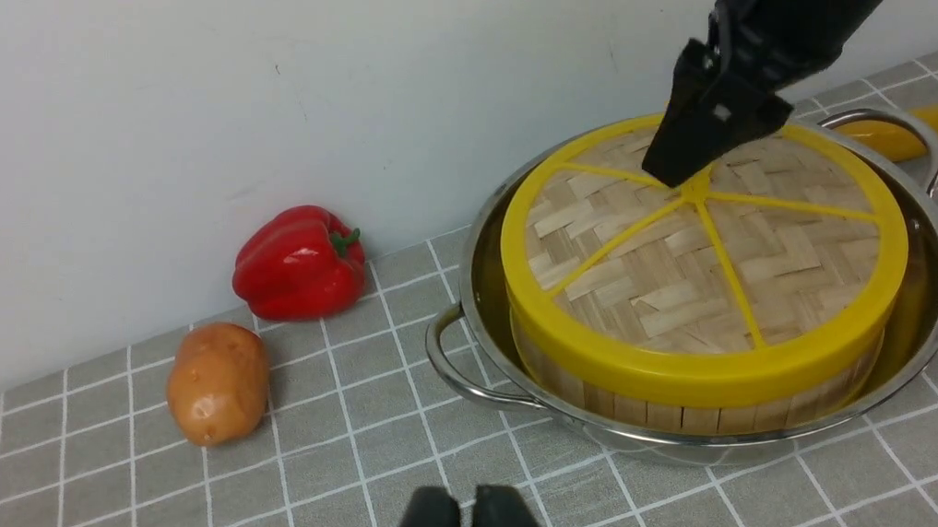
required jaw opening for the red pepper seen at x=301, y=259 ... 0.088 meters
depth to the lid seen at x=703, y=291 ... 0.446 meters
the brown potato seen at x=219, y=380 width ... 0.060 meters
